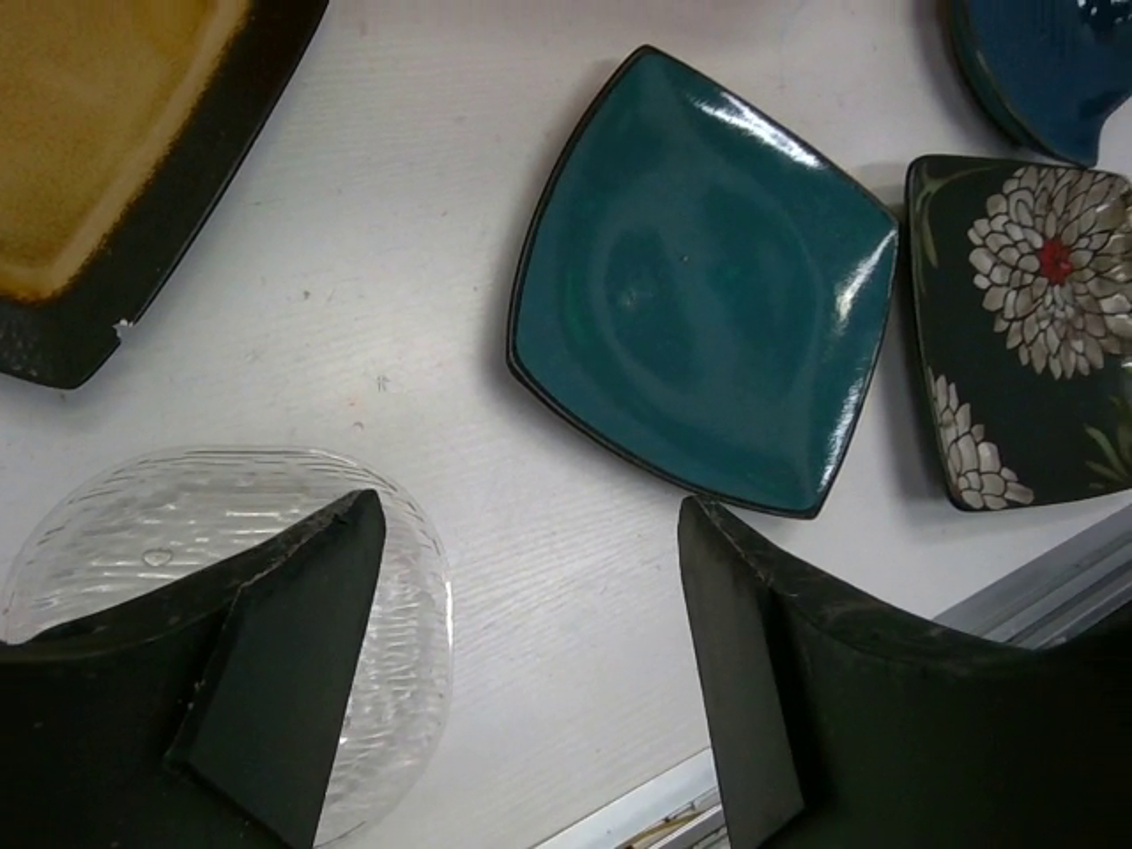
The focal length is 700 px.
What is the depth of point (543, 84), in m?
0.317
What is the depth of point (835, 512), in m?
0.355
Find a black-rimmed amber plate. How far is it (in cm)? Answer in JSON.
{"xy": [135, 101], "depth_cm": 24.9}
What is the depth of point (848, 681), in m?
0.062
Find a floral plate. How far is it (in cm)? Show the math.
Pixel: (1019, 243)
Opposite edges: (1019, 163), (1019, 504)
Size in the image = 504 - 163 = 341 px
Real size: about 19.3 cm
Distance from the camera = focal length * real size / size in the image = 700 * 19.3 / 341 = 39.6 cm
